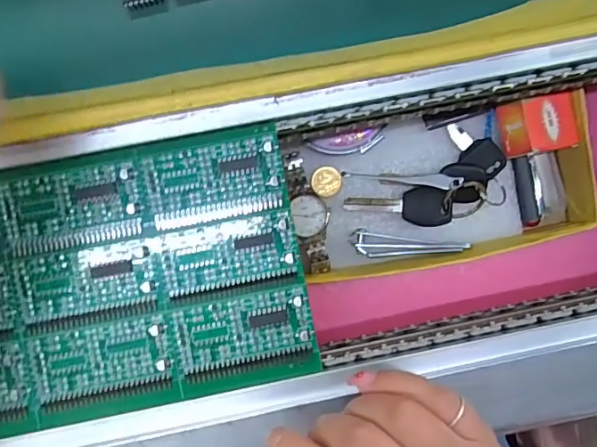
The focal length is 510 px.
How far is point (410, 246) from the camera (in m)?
0.325
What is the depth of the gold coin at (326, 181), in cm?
32.8
